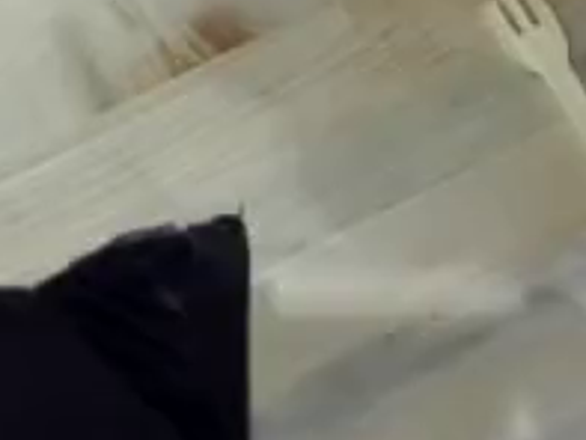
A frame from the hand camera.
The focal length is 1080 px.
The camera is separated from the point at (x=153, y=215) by 45.2 cm.
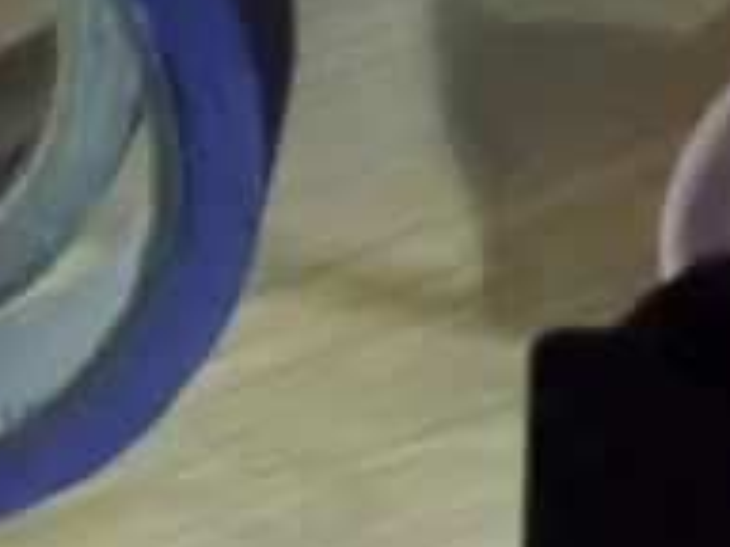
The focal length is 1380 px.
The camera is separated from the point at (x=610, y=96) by 20.0 cm.
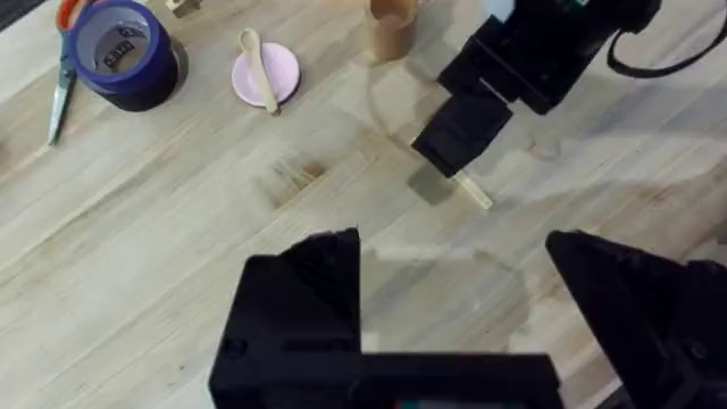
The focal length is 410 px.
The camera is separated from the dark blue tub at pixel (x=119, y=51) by 49.7 cm.
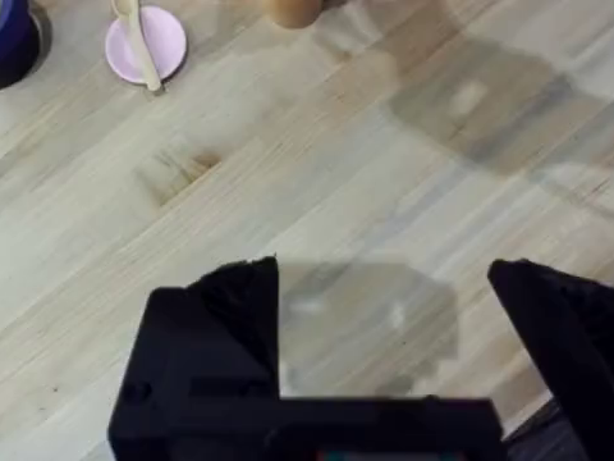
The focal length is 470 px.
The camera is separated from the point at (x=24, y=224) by 43.0 cm.
